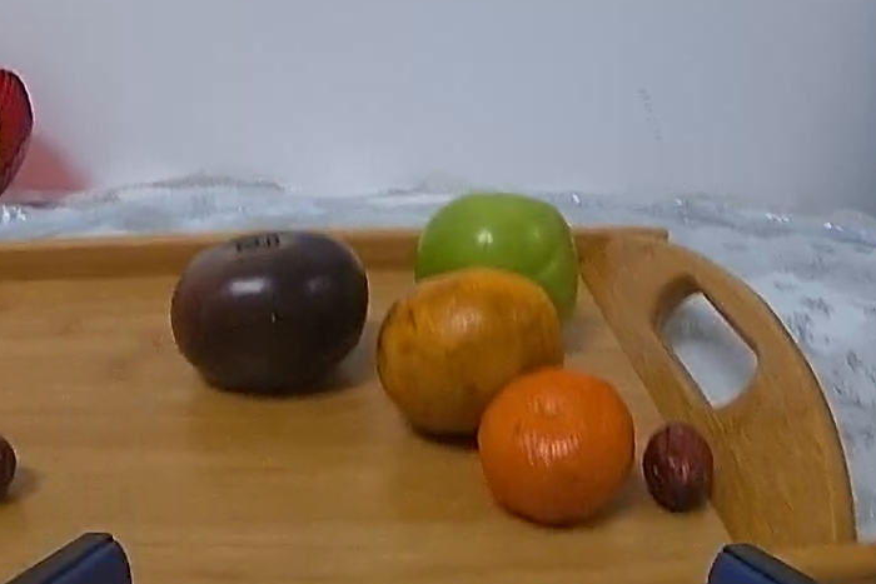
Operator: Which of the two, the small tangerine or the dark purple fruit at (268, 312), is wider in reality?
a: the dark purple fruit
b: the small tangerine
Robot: a
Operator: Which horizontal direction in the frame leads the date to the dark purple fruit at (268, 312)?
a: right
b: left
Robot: b
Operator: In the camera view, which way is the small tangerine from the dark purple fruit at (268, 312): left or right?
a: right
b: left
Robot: a
